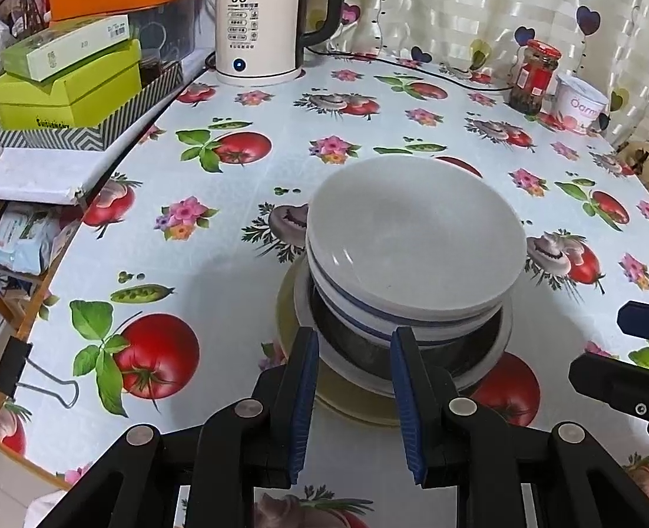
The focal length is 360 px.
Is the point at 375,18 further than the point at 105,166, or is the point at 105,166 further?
the point at 375,18

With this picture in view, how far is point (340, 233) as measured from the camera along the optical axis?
165mm

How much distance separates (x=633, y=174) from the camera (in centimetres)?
44.0

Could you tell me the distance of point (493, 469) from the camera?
0.056m

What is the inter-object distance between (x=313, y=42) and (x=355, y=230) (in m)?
0.453

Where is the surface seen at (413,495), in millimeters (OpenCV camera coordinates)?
(50, 140, 181)

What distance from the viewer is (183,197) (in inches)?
13.09

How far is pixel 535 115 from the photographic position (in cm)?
54.6

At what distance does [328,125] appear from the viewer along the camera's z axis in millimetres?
432

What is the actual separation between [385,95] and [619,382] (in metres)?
0.510

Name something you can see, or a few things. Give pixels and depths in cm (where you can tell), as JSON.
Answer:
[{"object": "kettle", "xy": [260, 23], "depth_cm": 42.9}, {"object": "binder clip", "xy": [18, 373]}, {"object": "blue band", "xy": [371, 311]}, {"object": "white tub", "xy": [580, 105], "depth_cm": 48.2}, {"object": "red jar", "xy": [533, 85], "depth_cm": 49.4}]

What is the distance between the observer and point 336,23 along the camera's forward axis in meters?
0.457

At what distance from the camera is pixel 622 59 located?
450 mm

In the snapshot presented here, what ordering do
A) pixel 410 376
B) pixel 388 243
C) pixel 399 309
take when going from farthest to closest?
pixel 388 243
pixel 399 309
pixel 410 376

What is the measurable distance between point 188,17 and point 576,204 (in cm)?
74.5

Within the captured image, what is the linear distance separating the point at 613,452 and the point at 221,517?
11.42 inches

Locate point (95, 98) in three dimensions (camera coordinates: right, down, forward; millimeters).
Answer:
(-312, -214, 376)

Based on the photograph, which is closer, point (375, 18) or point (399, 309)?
point (399, 309)
